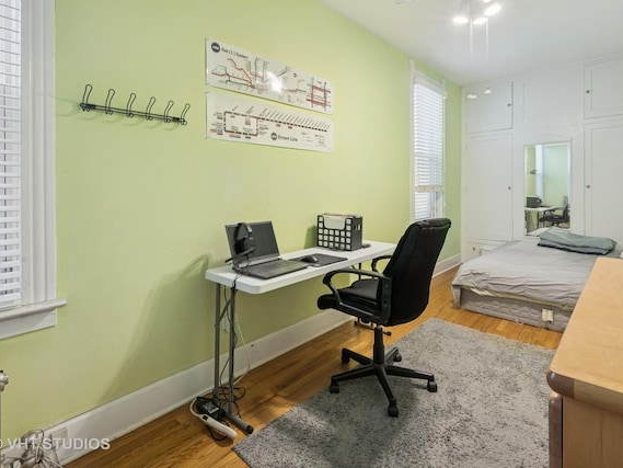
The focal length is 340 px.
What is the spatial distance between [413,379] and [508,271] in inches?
65.1

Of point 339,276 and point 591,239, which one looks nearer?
point 339,276

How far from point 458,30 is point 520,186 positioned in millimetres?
2434

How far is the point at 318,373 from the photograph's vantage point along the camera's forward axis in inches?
89.8

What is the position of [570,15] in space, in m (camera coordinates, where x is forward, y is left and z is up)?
(3.13, -2.31, 1.94)

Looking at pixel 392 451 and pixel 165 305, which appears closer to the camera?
pixel 392 451

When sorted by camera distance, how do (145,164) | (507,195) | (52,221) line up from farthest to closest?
(507,195) > (145,164) > (52,221)

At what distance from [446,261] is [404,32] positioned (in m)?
3.00

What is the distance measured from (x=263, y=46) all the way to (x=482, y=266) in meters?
2.74

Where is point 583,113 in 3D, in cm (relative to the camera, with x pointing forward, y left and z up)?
(431, -333, 148)

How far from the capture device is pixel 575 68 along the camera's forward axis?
431cm

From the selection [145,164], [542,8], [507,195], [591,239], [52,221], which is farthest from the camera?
[507,195]

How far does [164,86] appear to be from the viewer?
1.82m

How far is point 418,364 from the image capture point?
2393 millimetres

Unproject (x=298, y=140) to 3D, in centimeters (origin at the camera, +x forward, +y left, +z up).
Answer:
(258, 10, 70)

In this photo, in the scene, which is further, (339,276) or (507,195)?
(507,195)

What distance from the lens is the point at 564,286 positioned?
9.44ft

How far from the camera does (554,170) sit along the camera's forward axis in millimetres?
4566

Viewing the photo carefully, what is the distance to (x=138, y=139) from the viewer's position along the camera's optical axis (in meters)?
1.73

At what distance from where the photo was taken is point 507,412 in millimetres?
1871

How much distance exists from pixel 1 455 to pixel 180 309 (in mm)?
889

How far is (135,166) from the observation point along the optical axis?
1.72 m

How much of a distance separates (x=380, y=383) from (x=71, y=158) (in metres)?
1.95
